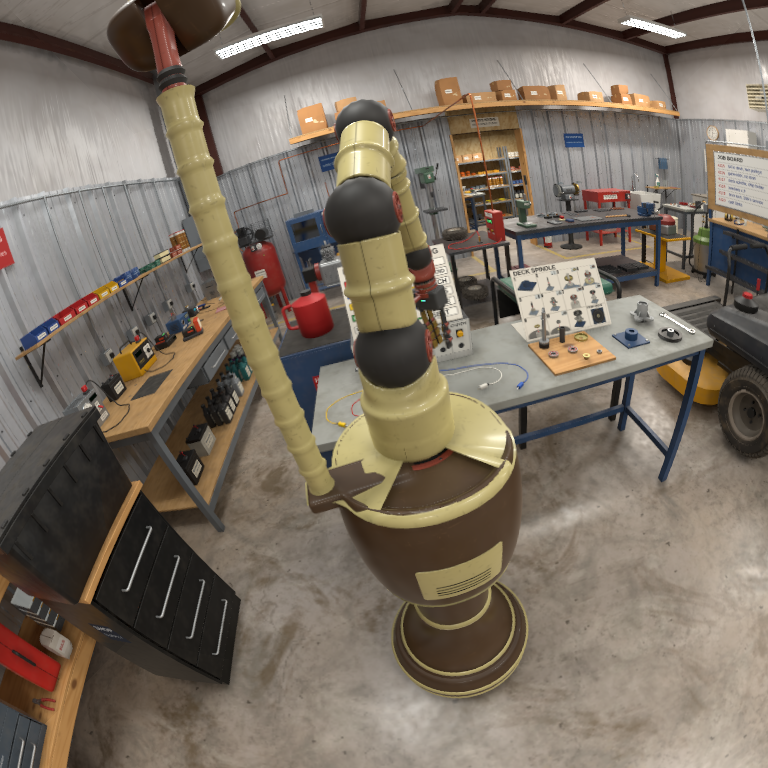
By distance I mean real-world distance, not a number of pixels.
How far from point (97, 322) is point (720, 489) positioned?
14.045 feet

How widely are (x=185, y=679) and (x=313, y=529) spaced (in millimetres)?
1109

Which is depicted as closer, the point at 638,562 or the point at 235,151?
the point at 638,562

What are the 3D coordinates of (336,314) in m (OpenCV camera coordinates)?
(-0.254, -0.372, 1.947)

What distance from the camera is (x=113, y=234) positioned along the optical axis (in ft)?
8.159

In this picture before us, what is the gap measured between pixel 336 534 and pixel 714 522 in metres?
2.050

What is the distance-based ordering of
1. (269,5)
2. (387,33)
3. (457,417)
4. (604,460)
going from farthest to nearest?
1. (387,33)
2. (269,5)
3. (604,460)
4. (457,417)

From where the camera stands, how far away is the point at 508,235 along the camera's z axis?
11.299 feet

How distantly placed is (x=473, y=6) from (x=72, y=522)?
743.2cm

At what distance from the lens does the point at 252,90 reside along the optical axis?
423.3cm

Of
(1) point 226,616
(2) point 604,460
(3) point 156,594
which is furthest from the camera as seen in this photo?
(2) point 604,460

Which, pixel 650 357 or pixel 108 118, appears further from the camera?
pixel 108 118

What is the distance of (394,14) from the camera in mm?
3657

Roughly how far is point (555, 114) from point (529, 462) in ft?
19.819

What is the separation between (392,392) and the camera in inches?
23.21

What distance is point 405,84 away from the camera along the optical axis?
4.433 m

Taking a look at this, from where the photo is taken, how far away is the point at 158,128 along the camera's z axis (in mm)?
3337

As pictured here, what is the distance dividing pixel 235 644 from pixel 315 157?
233.36 inches

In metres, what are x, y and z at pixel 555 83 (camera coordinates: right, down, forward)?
(2.929, -5.133, 4.366)

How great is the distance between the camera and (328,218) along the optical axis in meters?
0.481

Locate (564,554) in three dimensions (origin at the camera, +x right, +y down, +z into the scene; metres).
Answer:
(0.845, 0.798, 1.466)

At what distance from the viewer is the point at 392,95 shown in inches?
177.67
